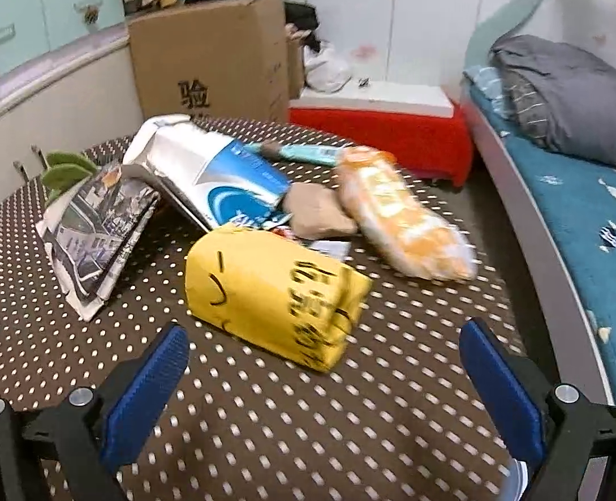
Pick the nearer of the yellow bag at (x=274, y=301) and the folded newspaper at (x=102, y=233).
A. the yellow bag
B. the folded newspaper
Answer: A
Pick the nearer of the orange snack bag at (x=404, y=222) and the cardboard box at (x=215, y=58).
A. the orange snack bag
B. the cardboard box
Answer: A
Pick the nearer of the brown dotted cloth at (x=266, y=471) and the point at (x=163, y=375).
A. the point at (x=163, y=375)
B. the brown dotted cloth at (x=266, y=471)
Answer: A
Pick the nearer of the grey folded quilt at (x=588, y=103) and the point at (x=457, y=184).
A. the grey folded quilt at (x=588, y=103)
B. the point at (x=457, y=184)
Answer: A
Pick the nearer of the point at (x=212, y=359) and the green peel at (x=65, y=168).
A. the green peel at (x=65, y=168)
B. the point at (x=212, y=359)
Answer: B
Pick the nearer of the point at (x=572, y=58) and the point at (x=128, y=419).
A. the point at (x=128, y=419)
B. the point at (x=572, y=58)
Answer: A
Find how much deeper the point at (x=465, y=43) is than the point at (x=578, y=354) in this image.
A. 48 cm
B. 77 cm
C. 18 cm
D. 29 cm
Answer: B
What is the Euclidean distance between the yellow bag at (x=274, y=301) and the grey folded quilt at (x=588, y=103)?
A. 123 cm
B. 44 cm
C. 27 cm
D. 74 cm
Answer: A
